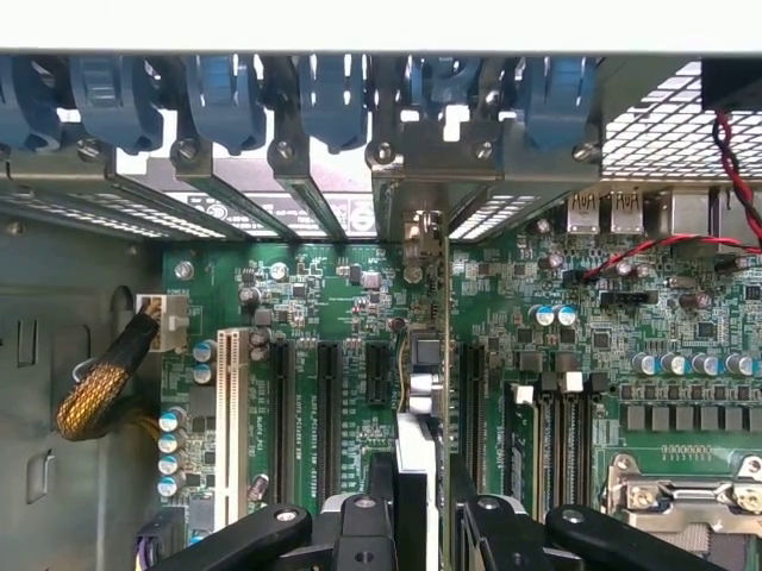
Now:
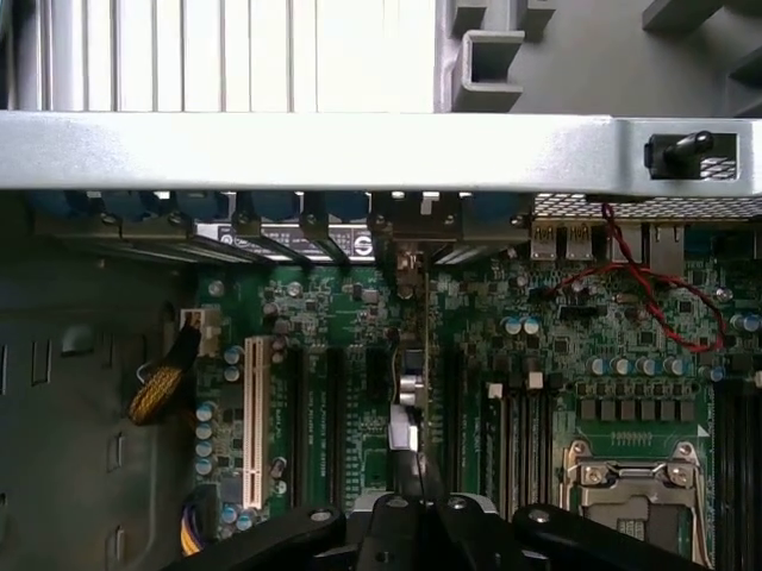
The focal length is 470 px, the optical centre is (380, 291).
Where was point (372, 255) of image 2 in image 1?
[372, 230]
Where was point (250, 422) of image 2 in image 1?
[224, 432]
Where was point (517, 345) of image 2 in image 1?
[548, 339]
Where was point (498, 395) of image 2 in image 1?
[527, 400]
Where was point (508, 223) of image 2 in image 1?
[571, 155]
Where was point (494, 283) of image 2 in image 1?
[521, 264]
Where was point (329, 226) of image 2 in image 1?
[310, 162]
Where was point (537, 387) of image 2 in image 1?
[576, 389]
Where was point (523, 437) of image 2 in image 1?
[556, 450]
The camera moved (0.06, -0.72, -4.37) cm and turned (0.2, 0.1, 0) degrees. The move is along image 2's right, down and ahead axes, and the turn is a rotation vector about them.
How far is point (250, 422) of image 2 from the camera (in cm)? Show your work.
In image 1: (224, 432)
Lens distortion: small
With the camera's turn undone = (224, 432) rotated by (-0.2, -0.1, 0) degrees = (223, 434)
Parallax in x = 223 - 250 = -27 px
Pixels from centre = 223 - 380 = -157 px
Depth = (focal length · move right - pixels from centre · move ahead) / parallax = (470 · 0.06 - (-157) · (-4.37)) / (-27) = (28.2 - 686.09) / (-27) = -657.89 / (-27) = 24.4 cm
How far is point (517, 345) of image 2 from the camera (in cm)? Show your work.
In image 1: (548, 339)
Lens distortion: small
With the camera's turn undone = (548, 339) rotated by (-0.2, -0.1, 0) degrees = (547, 341)
Parallax in x = 547 - 517 = 30 px
Pixels from centre = 547 - 380 = 167 px
Depth = (focal length · move right - pixels from centre · move ahead) / parallax = (470 · 0.06 - 167 · (-4.37)) / 30 = (28.2 - (-729.79)) / 30 = 757.99 / 30 = 25.3 cm
